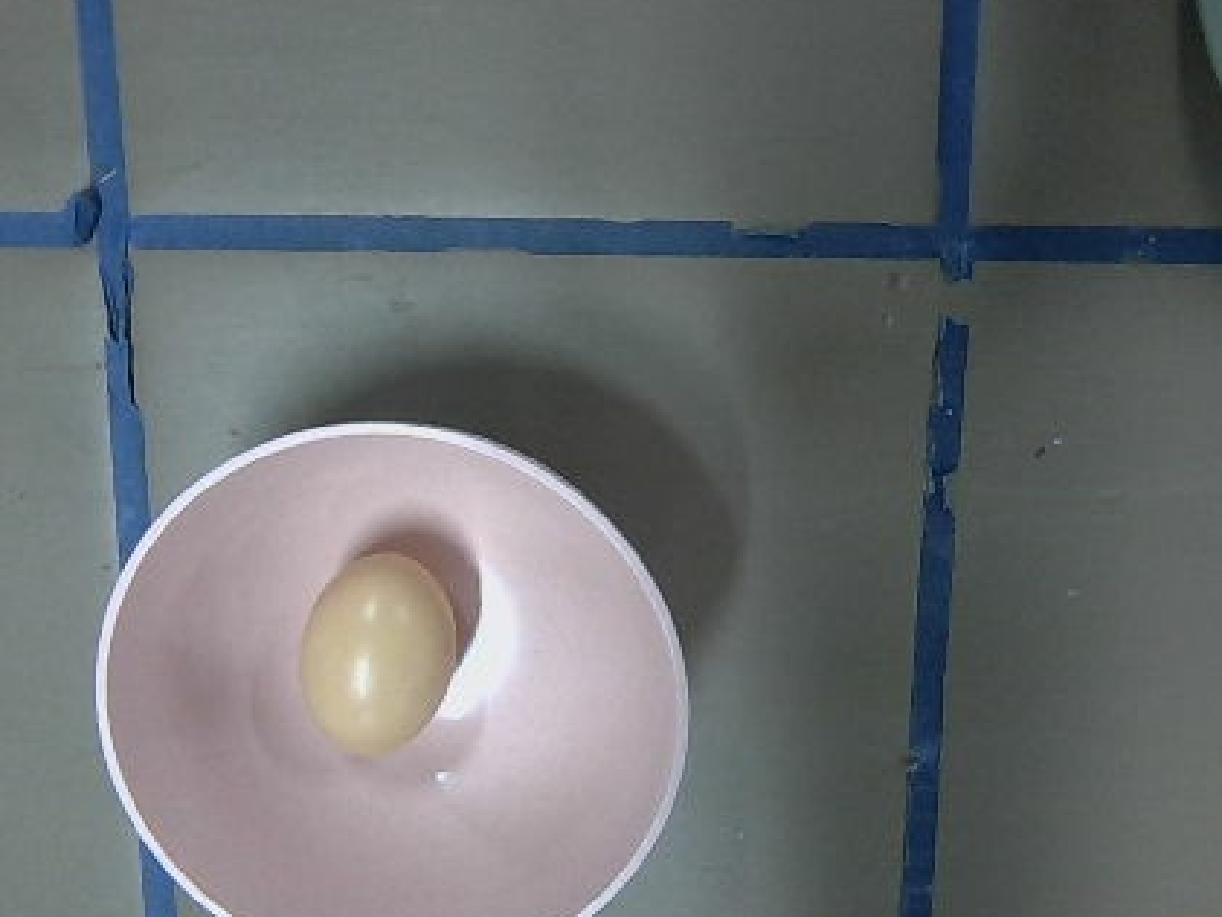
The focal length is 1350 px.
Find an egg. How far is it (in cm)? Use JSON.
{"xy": [381, 622], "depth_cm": 36.8}
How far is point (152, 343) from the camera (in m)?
0.39
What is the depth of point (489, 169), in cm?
37.9
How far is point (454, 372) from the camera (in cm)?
39.2
